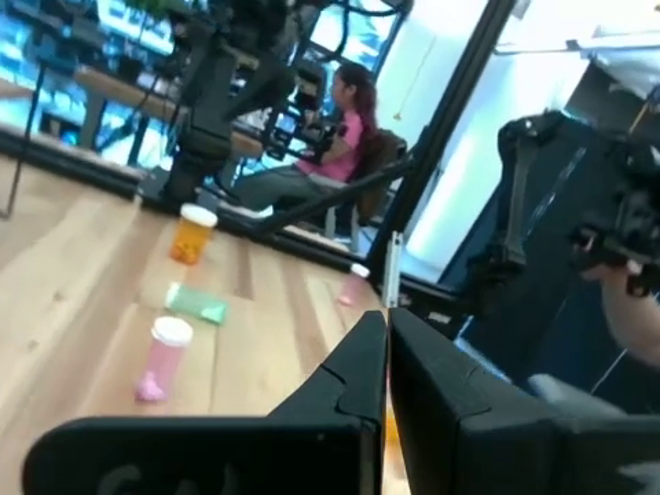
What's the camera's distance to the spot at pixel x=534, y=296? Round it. 285 centimetres
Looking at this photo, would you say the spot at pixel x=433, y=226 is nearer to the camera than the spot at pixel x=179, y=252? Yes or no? No
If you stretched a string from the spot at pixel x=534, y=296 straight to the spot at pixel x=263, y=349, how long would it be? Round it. 277 centimetres
